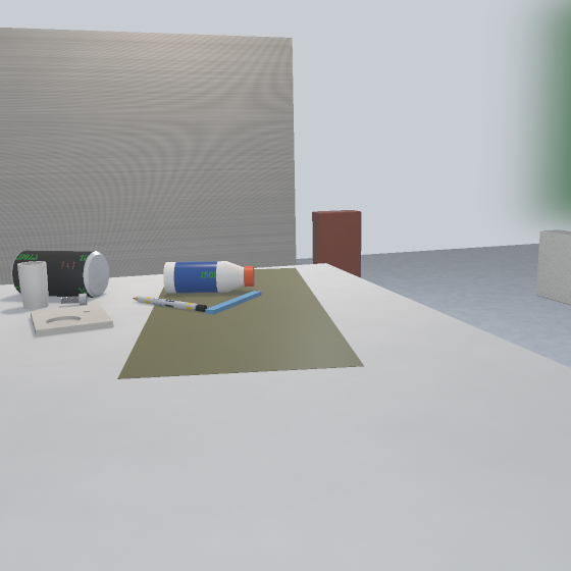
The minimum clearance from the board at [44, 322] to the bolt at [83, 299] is 1.4 inches.
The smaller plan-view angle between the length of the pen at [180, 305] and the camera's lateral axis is 34 degrees.
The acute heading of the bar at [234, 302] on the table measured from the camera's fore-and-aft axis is 27 degrees.
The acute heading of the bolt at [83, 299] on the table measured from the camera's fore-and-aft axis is 77 degrees.
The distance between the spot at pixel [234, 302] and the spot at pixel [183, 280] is 4.2 inches.
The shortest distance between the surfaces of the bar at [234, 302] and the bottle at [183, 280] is 0.4 inches.
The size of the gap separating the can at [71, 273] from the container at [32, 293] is 0.8 inches.
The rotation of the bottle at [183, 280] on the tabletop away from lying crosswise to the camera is 1 degree.
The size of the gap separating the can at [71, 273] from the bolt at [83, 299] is 0.6 inches.
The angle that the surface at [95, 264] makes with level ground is 89 degrees.
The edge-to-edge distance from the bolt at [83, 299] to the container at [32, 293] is 0.7 inches.
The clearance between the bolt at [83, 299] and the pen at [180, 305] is 2.4 inches.
